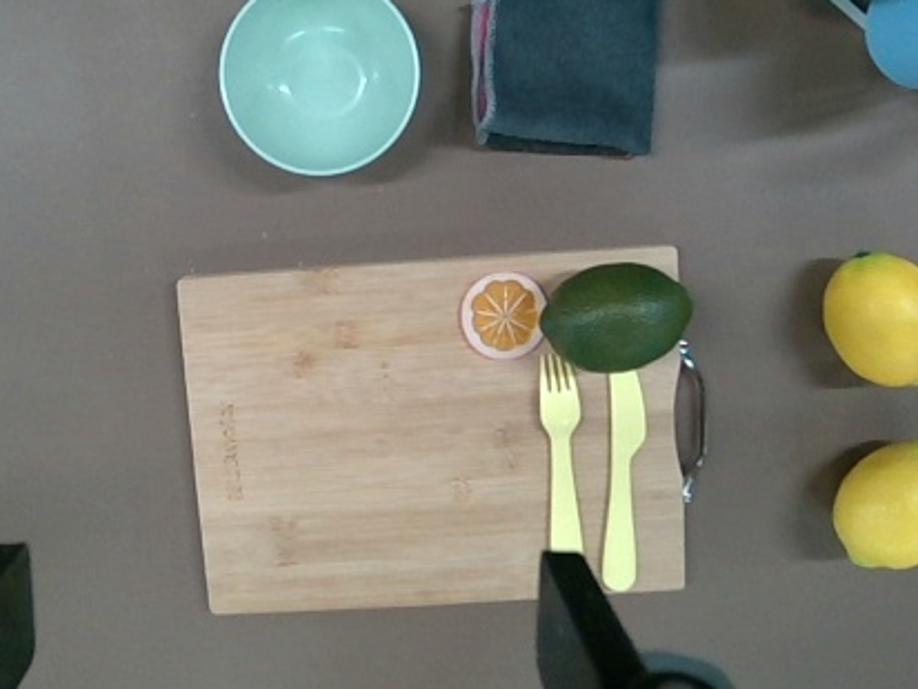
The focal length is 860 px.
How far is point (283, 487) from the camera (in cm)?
58.7
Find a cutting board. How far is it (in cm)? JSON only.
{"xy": [372, 454], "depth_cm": 58.1}
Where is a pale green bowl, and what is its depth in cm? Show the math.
Location: (316, 52)
Edges: (221, 73), (418, 73)
Size in the image = 418 - 221 = 197 px
Physical size ≈ 12.1 cm
Distance from the camera = focal length * physical size / size in the image = 860 * 12.1 / 197 = 52.8 cm
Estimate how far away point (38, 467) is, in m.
0.606
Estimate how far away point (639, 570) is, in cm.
58.3
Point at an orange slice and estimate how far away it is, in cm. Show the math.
Location: (501, 314)
Edges: (496, 359), (507, 273)
Size in the image = sqrt((507 - 496)^2 + (359 - 273)^2) = 87 px
Physical size ≈ 5.7 cm
Distance from the camera = focal length * physical size / size in the image = 860 * 5.7 / 87 = 56.3 cm
